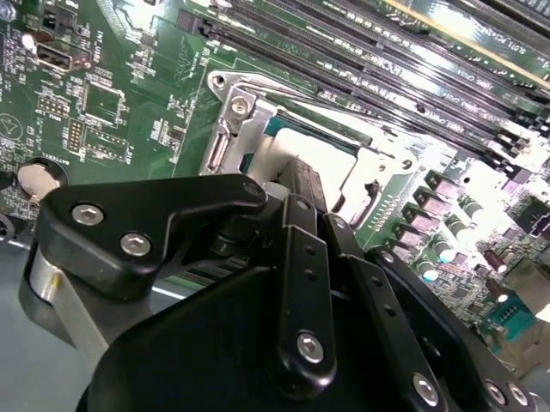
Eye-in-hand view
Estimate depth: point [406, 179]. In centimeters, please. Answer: 16.7 cm
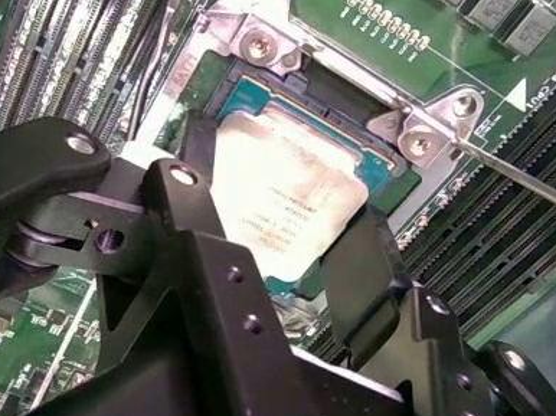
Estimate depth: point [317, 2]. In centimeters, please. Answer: 13.3 cm
